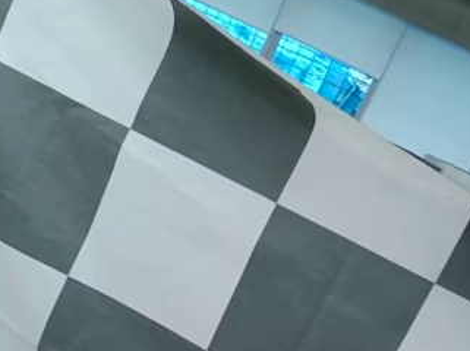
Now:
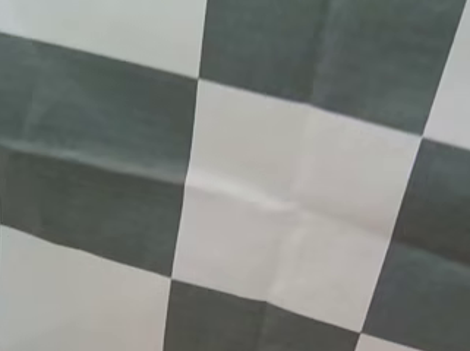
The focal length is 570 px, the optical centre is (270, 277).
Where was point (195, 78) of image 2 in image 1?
[204, 350]
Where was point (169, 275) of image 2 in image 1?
out of view
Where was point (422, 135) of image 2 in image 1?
out of view
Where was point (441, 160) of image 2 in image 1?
out of view
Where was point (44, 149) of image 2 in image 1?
out of view
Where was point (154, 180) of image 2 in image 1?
out of view
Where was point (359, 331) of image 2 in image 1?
out of view
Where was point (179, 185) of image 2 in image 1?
out of view
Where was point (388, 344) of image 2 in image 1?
out of view
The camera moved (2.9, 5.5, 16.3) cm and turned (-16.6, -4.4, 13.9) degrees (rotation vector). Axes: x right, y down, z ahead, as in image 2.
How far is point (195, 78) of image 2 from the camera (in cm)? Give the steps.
Match in image 1: (204, 350)
Lens distortion: small
Corrected for the turn = (204, 350) rotated by (16.6, 4.4, -13.9) degrees = (247, 194)
Disparity in y = 194 - 78 = 116 px
Pixels from centre = 194 - 277 = -83 px
Depth = (focal length * move down - pixels from centre * move ahead) / disparity = (570 * 5.5 - (-83) * 16.3) / 116 = (3135 - (-1352.9)) / 116 = 4487.9 / 116 = 38.7 cm
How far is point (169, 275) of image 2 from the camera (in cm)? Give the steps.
Match in image 1: out of view, so can't triangulate
Depth: about 45.3 cm
